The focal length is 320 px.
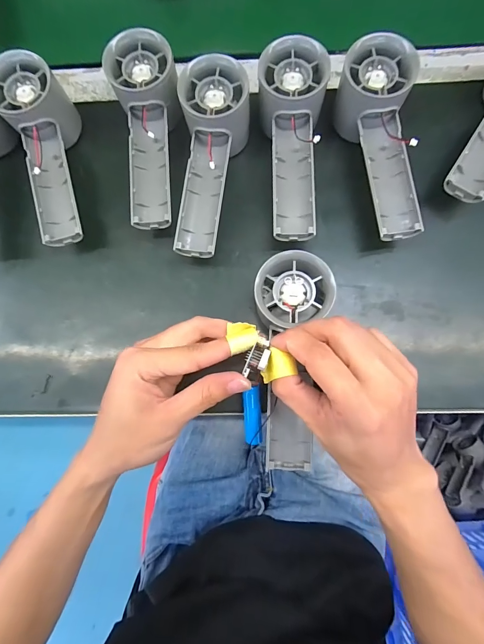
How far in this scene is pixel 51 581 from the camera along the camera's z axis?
24.6 centimetres

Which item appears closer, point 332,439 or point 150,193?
point 332,439

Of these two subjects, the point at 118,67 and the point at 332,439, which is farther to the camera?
the point at 118,67

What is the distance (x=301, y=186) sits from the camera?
0.282 meters

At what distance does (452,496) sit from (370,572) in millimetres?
451

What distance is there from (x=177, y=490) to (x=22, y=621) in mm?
179

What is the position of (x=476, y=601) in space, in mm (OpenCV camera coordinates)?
(172, 206, 239)

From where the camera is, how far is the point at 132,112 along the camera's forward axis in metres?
0.287

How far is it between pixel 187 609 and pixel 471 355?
0.337m

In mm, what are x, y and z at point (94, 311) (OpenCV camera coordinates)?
(-134, -10, 294)

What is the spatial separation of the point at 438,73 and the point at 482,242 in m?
0.169

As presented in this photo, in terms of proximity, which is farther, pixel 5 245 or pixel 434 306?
pixel 5 245

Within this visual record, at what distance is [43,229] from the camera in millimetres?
278

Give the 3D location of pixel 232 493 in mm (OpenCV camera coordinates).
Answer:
(-11, 204, 386)

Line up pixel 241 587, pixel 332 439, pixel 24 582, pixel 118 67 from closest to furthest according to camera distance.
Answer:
pixel 332 439, pixel 24 582, pixel 118 67, pixel 241 587

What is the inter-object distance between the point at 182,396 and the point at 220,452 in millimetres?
244

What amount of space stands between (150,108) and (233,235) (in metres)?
0.128

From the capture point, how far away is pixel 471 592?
240 millimetres

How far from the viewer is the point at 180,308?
0.954 ft

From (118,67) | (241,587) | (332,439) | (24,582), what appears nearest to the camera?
(332,439)

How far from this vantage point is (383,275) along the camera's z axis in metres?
0.286

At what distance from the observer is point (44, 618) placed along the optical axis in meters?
0.259

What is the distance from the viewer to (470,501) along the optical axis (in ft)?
2.241
